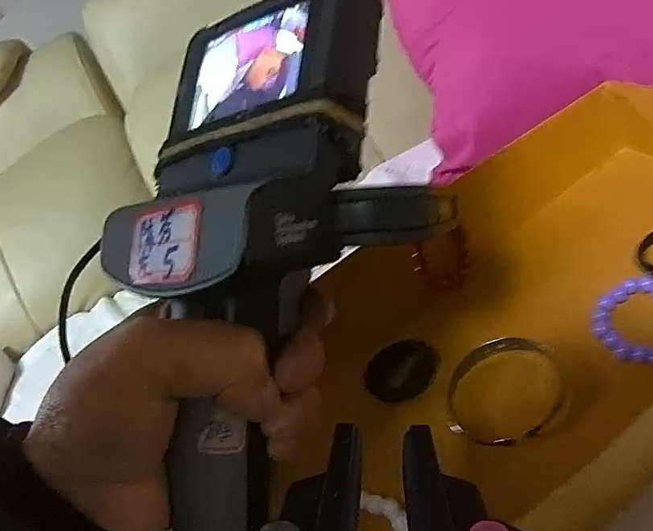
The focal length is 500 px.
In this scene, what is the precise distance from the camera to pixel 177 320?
0.144 meters

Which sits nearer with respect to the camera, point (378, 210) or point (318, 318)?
point (378, 210)

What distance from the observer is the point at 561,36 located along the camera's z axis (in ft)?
1.051

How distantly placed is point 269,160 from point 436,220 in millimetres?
55

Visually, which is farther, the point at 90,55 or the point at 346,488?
the point at 90,55

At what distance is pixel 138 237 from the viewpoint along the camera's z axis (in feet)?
0.462

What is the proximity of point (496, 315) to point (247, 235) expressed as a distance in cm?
19.5

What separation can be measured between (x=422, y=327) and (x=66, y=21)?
3.642 m

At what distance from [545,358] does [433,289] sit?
92mm

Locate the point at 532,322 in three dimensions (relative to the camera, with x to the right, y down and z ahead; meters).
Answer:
(0.113, 0.030, 0.252)

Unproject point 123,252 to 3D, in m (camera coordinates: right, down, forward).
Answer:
(-0.064, -0.005, 0.145)

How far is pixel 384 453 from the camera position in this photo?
0.770 ft

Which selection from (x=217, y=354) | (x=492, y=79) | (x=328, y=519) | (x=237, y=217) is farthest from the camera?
(x=492, y=79)

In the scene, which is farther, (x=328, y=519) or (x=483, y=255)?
(x=483, y=255)

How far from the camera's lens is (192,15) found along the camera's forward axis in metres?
0.552

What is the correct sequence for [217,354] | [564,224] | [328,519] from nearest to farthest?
[328,519], [217,354], [564,224]

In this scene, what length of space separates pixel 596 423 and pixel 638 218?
0.493ft

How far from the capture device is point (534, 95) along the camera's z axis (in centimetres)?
34.1

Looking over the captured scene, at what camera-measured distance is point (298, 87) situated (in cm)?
14.1

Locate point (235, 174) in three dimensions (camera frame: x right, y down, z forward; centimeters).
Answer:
(-2.9, -2.9, 15.1)

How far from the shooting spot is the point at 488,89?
35.1cm

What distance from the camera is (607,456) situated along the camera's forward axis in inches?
4.96

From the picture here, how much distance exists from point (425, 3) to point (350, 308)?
10.59 inches
